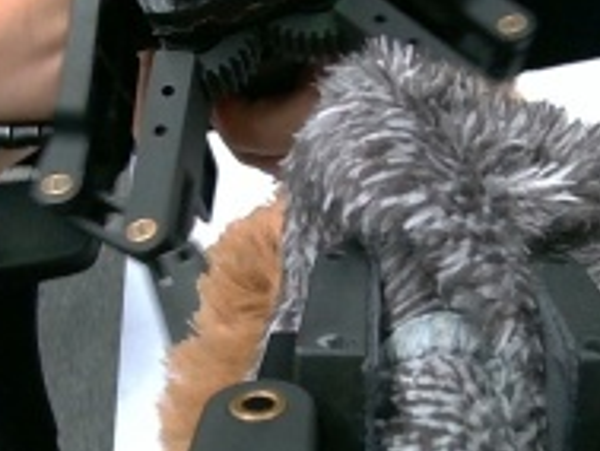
Could you check if pixel (382, 23) is closer to the camera than 80 millimetres? no
Pick the farther one: pixel (449, 103) or pixel (331, 347). pixel (449, 103)
Note to self: check how much farther pixel (357, 157) is from the camera than pixel (560, 360). Measure in mm. 21 millimetres
Find the distance between pixel (449, 103) and pixel (331, 347). Measure in mm. 56 millimetres
the depth at pixel (363, 166)? Measure in mm. 96 millimetres
Please report the distance between the lens and pixel (306, 163). Measure in mm. 110 millimetres
